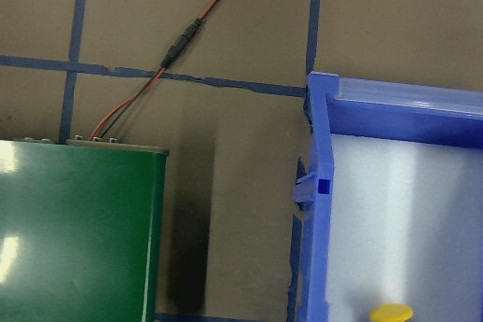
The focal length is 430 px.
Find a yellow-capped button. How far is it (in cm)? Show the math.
Pixel: (388, 315)
Endpoints: (369, 315), (412, 315)
Apparent size = 412 - 369 = 43 px
True size ~ 3.7 cm
Depth = focal length * true size / apparent size = 430 * 3.7 / 43 = 37.0 cm
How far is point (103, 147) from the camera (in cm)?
36.2
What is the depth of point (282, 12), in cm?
44.2
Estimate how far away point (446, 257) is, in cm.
41.4
